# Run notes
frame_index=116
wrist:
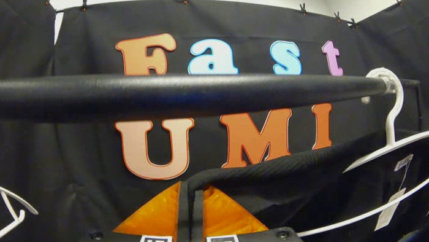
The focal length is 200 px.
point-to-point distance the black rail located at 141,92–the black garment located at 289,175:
16.3 cm
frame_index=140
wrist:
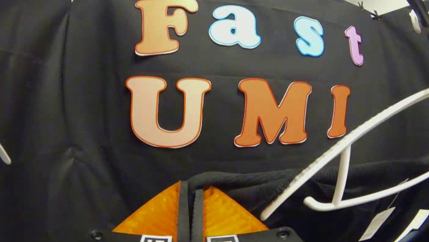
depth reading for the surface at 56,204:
50.1 cm
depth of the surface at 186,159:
75.1 cm
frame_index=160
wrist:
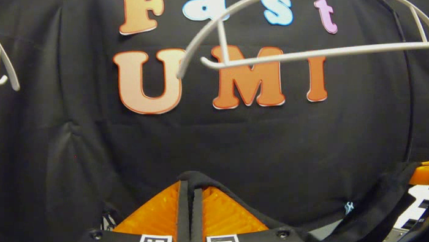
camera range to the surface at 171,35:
75.2 cm
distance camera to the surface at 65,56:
66.7 cm
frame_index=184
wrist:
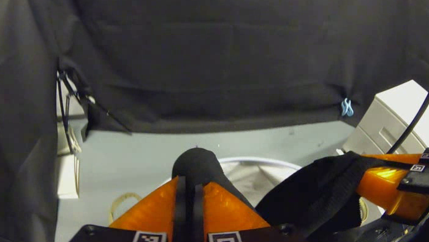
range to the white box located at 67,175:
73.6 cm
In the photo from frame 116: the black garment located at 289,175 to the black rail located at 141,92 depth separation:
11.2 cm
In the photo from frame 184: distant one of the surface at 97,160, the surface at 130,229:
the surface at 97,160
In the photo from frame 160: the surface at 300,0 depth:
81.4 cm
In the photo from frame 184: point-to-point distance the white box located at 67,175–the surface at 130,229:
97.7 cm
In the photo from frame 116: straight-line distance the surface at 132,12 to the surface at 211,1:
44.0 cm
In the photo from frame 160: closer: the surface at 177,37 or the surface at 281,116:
the surface at 177,37
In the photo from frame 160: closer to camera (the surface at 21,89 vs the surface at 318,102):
the surface at 21,89
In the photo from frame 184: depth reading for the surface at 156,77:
80.1 cm
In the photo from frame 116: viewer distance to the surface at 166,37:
79.0 cm
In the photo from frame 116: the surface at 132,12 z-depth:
77.9 cm
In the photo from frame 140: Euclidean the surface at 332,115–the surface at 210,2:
80.1 cm
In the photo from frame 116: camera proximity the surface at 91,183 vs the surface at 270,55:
the surface at 91,183
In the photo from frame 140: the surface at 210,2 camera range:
70.7 cm
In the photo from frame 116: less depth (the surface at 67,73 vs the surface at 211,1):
the surface at 67,73
